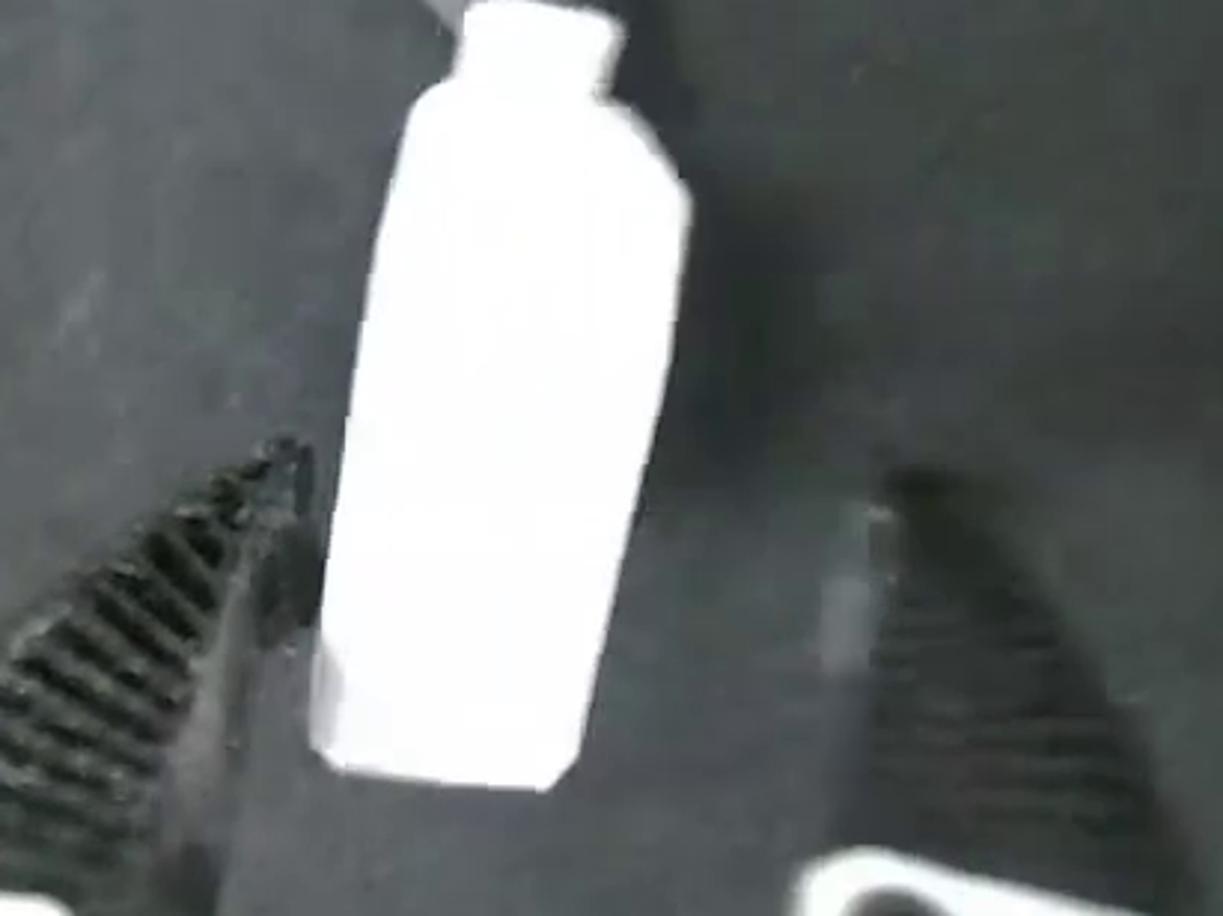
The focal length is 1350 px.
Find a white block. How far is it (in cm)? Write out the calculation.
Location: (501, 414)
Endpoints: (443, 782), (571, 11)
Apparent span = sqrt((571 - 443)**2 + (782 - 11)**2) = 782 px
True span ~ 6.1 cm
Distance from the camera = focal length * true span / apparent span = 1350 * 6.1 / 782 = 10.5 cm
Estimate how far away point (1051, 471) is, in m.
0.12
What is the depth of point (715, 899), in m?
0.14
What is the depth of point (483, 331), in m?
0.10
